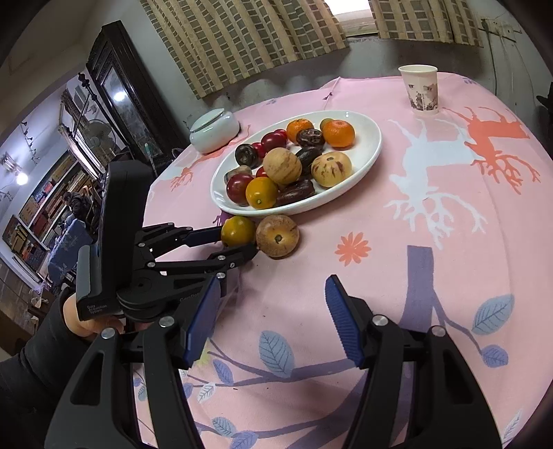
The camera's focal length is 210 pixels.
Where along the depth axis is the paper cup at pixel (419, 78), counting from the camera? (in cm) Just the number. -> 21.2
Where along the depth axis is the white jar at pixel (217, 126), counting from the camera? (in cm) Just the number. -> 47.3
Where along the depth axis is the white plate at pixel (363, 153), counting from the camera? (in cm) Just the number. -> 24.8
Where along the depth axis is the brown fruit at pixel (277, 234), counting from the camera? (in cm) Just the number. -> 19.6
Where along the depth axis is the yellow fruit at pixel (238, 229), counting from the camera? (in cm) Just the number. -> 21.1
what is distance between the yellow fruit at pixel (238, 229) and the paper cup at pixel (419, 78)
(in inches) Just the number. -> 13.8
